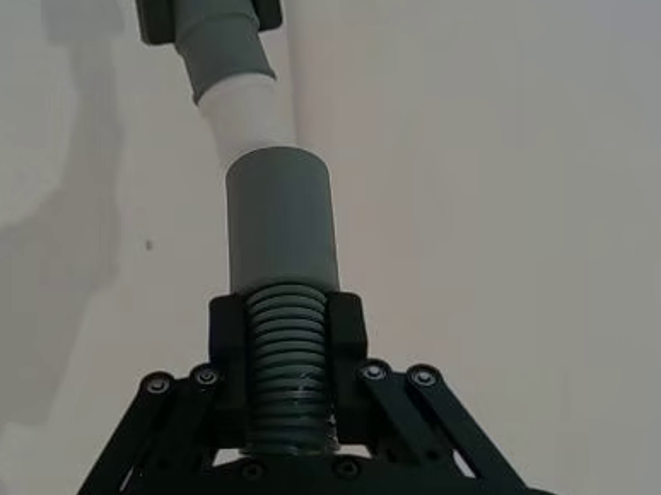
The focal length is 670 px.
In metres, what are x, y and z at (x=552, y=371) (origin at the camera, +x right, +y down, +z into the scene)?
(0.129, 0.072, 0.409)

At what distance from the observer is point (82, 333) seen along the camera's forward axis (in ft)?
0.93

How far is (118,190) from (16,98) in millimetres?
63

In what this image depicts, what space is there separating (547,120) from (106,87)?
25.8 centimetres

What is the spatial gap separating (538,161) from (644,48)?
83 millimetres

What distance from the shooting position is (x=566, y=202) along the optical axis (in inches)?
16.00

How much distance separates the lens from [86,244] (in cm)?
28.9

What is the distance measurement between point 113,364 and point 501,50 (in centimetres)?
30.3

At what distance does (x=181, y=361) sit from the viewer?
0.33 meters

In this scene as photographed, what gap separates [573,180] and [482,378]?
13.2 centimetres

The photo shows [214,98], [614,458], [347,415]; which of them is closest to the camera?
[347,415]

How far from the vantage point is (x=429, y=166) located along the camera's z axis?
1.498ft

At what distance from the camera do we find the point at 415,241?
1.513ft

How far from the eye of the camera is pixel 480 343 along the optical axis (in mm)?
434

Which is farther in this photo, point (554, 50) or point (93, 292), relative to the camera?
point (554, 50)

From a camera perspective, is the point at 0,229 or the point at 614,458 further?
the point at 614,458

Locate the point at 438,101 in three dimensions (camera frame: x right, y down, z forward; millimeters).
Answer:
(71, -97, 454)

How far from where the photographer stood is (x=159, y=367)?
1.040ft

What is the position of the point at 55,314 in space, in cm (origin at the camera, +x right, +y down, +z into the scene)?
(-11.6, 2.9, 27.3)

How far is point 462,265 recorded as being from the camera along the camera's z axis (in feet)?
1.45

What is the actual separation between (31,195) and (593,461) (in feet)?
1.09

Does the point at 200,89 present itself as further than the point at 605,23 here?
No

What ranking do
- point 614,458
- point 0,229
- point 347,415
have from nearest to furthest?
point 347,415 → point 0,229 → point 614,458
